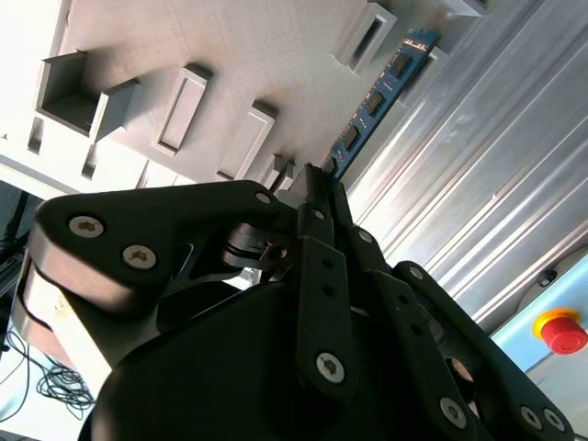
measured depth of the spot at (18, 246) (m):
0.921
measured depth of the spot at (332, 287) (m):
0.089
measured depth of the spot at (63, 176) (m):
0.277
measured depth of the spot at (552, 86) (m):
0.234
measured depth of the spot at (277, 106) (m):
0.240
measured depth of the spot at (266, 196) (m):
0.126
